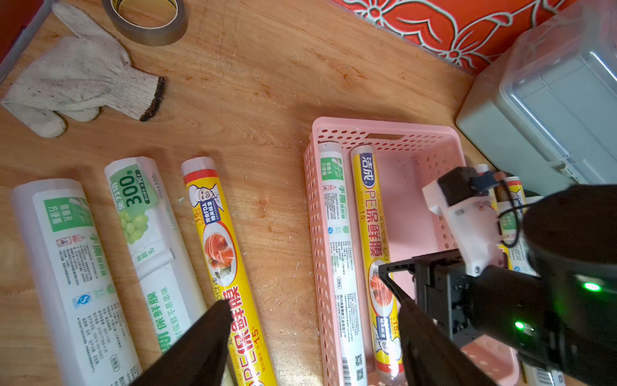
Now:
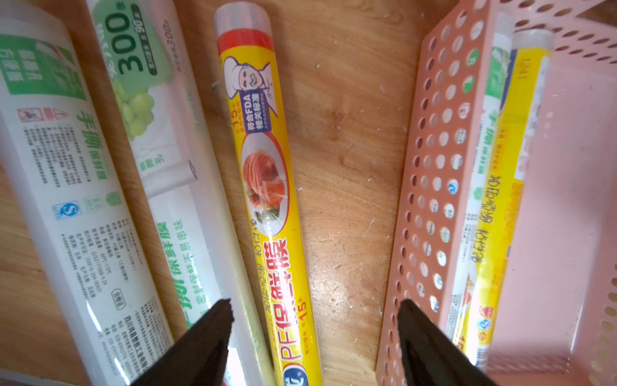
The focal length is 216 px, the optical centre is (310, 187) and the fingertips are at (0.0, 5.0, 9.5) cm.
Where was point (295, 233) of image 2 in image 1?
[244, 281]
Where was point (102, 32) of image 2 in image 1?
[116, 186]
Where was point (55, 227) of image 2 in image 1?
[73, 314]
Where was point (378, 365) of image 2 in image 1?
[324, 377]
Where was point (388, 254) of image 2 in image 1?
[313, 285]
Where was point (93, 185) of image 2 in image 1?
[99, 280]
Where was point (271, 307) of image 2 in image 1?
[232, 339]
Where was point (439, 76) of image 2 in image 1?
[310, 173]
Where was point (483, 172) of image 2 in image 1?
[345, 217]
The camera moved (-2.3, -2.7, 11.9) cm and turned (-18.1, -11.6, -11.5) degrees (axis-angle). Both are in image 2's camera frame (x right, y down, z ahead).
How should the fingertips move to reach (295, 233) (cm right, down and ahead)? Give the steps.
In image 1: (244, 281)
Lens distortion: small, but non-square pixels can throw off triangulation
Estimated depth ≈ 16.4 cm
Right of the camera ≈ -1.2 cm
Down from the camera ≈ 3.3 cm
Offset = (right, down, depth) - fingertips = (-1.2, 3.3, 16.4) - (0.0, 5.0, 9.5) = (-1.2, -1.7, 6.9) cm
If I closed now, would that point be between the fingertips? no
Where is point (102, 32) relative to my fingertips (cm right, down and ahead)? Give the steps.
In image 1: (116, 186)
Lens distortion: small
Without the rotation = (116, 186) rotated by (18.1, 11.6, 11.5) degrees = (183, 88)
Disparity in x = 183 - 102 = 81 px
Pixels from centre = 183 - 310 = -127 px
Depth = (focal length × move right - pixels from centre × move ahead) / disparity = (216 × (-2.3) - (-127) × 11.9) / 81 = (-496.8 - (-1511.3)) / 81 = 1014.5 / 81 = 12.5 cm
Right of the camera ≈ -12.1 cm
Down from the camera ≈ -8.4 cm
Offset = (right, down, depth) - fingertips = (-12.1, -8.4, 12.5) - (0.0, 5.0, 9.5) = (-12.1, -13.4, 3.0) cm
If I closed now, would that point be between the fingertips? no
